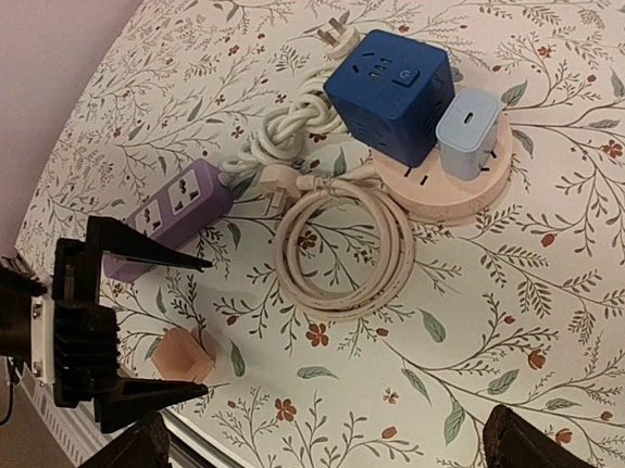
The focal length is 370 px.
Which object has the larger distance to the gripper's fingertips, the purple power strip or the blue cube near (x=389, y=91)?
The purple power strip.
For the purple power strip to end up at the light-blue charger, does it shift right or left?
Right.
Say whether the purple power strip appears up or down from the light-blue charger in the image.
Down.
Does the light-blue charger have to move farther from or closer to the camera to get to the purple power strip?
Farther.
